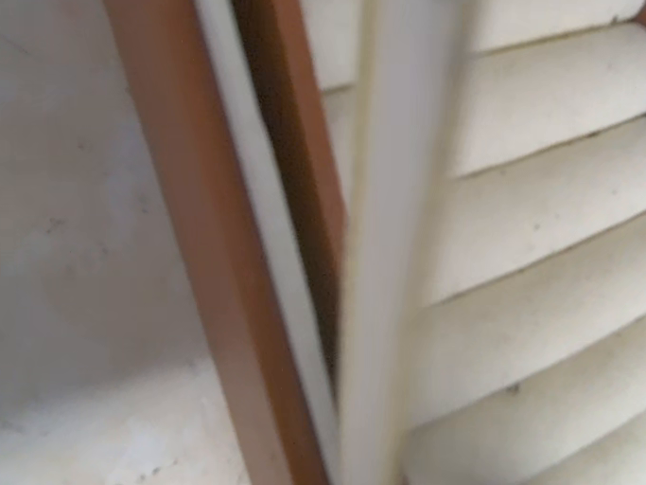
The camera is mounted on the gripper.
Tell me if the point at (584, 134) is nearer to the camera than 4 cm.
nope
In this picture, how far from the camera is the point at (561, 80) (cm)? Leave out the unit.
8.8
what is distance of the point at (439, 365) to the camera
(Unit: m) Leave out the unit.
0.085
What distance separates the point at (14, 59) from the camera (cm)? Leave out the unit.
11.5
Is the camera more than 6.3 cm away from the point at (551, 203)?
yep
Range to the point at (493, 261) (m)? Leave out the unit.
0.087
